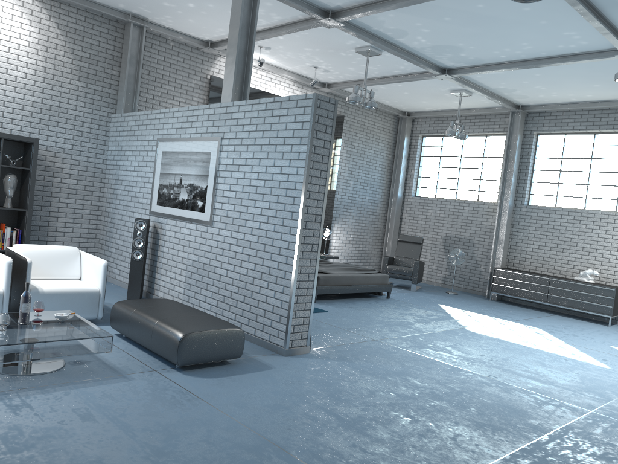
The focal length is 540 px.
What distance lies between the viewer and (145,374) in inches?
163

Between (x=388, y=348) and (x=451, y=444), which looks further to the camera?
(x=388, y=348)

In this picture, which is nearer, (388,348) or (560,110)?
(388,348)

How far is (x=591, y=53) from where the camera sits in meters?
7.33

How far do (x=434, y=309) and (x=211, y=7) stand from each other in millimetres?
5761

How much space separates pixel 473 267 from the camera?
11.7 meters

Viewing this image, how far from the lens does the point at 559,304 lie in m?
9.86

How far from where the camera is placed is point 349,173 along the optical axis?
1207 cm

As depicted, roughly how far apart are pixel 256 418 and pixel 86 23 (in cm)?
670

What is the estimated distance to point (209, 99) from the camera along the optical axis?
9205mm

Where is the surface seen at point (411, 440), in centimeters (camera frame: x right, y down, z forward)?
(67, 136, 350)

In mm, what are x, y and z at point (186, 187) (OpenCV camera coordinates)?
(-1486, -540, 6510)

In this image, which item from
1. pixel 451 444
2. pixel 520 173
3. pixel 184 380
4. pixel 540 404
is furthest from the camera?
pixel 520 173

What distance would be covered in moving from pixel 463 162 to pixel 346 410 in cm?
940

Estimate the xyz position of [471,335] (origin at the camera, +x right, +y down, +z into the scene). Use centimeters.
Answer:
(216, 138, 712)

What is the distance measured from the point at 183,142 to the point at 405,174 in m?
7.60

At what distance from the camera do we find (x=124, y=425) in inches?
127

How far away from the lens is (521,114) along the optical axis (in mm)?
10796

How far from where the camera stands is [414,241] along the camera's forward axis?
1157cm

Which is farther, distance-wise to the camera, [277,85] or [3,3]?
[277,85]

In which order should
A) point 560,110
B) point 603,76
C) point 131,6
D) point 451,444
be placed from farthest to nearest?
point 560,110 > point 603,76 > point 131,6 > point 451,444

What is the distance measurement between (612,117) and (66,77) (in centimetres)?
934

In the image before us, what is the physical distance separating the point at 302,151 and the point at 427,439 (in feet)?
9.06
